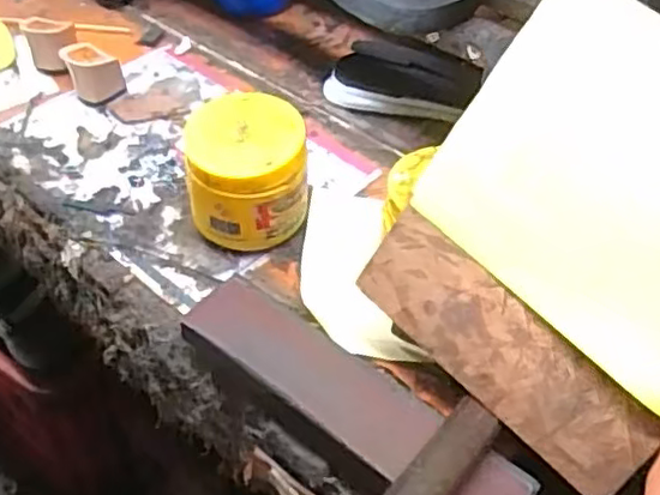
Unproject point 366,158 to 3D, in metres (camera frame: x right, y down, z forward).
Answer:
(0.034, -0.083, 0.672)

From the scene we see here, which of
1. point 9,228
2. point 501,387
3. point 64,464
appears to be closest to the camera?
point 501,387

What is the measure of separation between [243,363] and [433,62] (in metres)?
0.395

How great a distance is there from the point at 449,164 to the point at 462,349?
4.61 inches

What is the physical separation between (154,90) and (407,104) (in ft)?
0.828

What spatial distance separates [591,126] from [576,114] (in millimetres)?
11

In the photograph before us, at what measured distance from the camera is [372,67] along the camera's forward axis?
0.745 metres

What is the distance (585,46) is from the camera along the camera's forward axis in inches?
16.00

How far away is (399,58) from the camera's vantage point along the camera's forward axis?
0.744 metres

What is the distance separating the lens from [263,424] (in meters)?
0.508

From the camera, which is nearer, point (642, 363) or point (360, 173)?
point (642, 363)

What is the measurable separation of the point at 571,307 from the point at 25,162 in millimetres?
473

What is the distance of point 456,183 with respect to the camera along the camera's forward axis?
46.3 cm

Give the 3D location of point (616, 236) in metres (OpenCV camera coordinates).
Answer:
(0.165, -0.007, 0.418)

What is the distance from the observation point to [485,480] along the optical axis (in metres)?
0.449

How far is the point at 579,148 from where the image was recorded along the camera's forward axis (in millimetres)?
425

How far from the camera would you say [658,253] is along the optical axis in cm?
40.7

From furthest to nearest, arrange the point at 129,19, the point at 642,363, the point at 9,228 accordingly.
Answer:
the point at 129,19
the point at 9,228
the point at 642,363

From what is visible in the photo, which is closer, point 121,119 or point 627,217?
point 627,217

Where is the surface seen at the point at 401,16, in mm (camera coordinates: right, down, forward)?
(51, -165, 506)

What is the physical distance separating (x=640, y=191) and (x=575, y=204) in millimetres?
37

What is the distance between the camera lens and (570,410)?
17.06 inches

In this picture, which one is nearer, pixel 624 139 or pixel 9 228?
pixel 624 139
